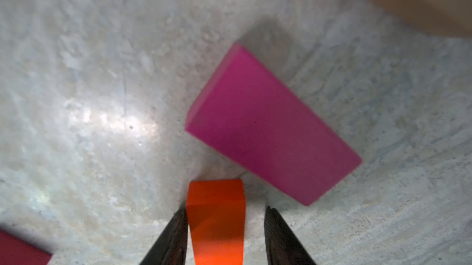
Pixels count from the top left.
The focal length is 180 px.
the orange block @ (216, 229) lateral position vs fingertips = Left: 4 mm
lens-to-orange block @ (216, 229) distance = 83 mm
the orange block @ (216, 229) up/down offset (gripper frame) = Up: 12 mm
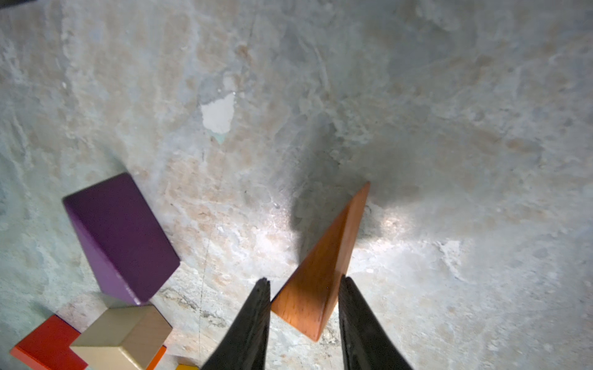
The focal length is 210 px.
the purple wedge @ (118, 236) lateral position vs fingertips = Left: 93 mm
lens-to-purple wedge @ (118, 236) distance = 104 mm
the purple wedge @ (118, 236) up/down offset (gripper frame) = Up: 19 mm
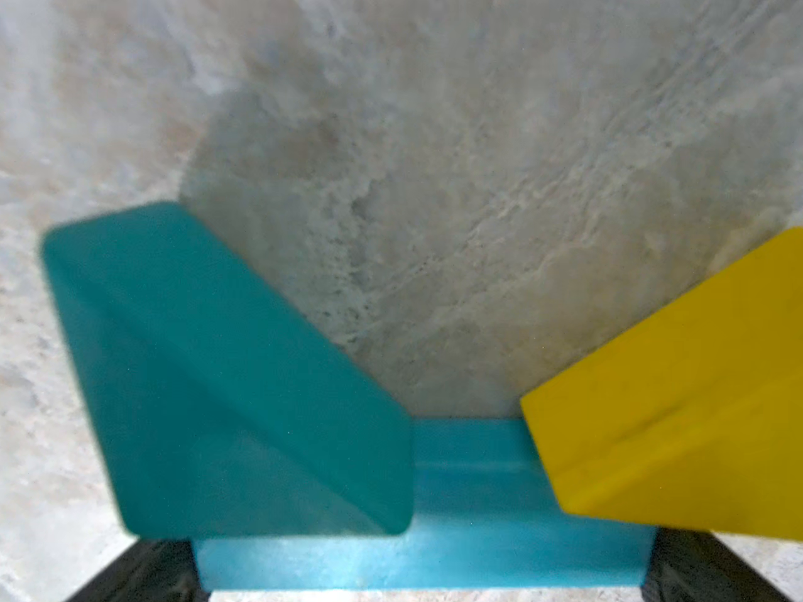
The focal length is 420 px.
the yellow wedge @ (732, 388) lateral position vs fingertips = Right: 46 mm
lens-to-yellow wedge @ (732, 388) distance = 63 mm
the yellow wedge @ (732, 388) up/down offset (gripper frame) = Up: 50 mm
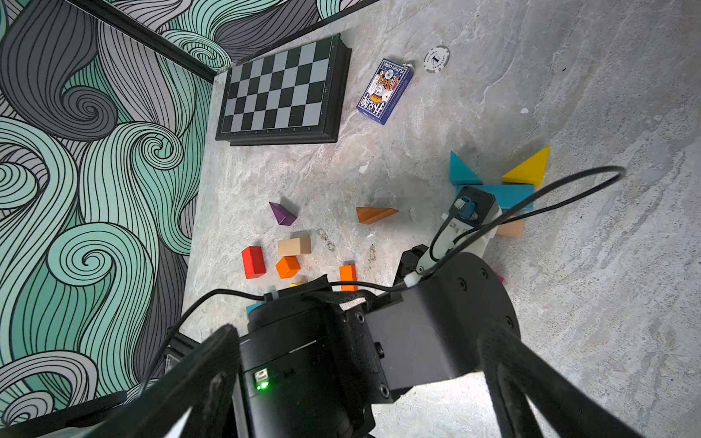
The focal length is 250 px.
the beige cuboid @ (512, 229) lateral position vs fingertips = Right: 195 mm
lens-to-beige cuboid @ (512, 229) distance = 312 mm
